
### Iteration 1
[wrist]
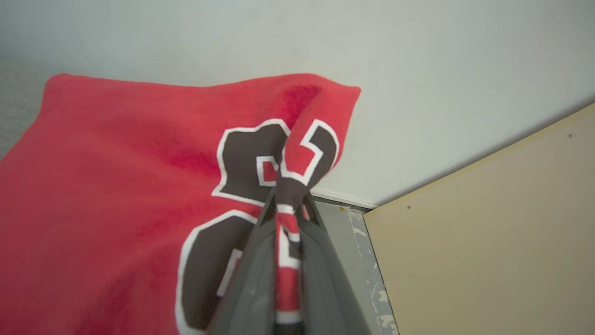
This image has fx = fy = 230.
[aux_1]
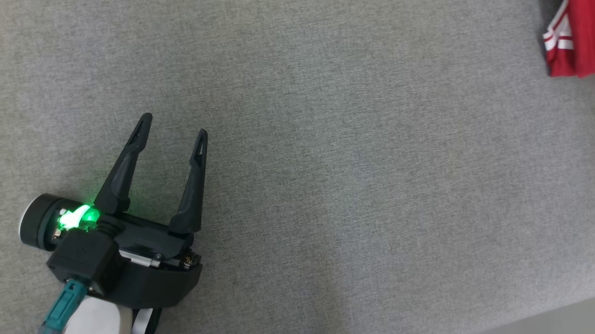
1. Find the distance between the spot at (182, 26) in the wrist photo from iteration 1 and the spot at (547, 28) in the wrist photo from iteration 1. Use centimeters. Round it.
52

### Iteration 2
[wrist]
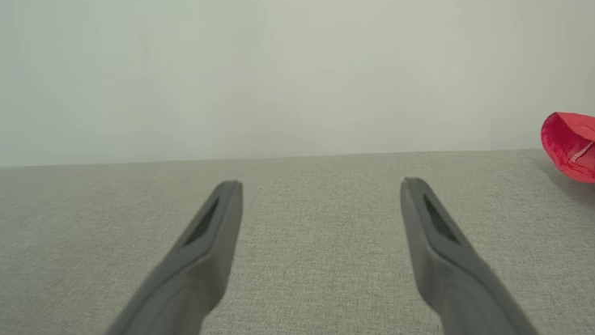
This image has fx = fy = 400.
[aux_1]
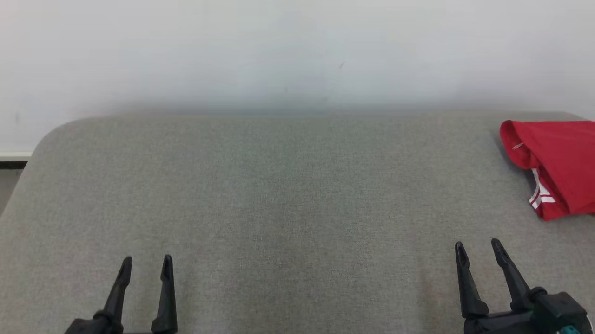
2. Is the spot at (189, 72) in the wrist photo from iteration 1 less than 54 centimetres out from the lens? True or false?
true
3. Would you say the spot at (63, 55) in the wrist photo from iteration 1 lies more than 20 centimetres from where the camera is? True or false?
true
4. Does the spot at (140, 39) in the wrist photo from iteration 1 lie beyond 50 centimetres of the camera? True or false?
false
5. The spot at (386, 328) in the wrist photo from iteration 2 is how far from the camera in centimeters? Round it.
22
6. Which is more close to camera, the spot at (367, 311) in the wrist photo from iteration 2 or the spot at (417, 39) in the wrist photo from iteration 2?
spot at (367, 311) in the wrist photo from iteration 2
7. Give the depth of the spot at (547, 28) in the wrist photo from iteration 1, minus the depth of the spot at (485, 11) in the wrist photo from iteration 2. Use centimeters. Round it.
-23
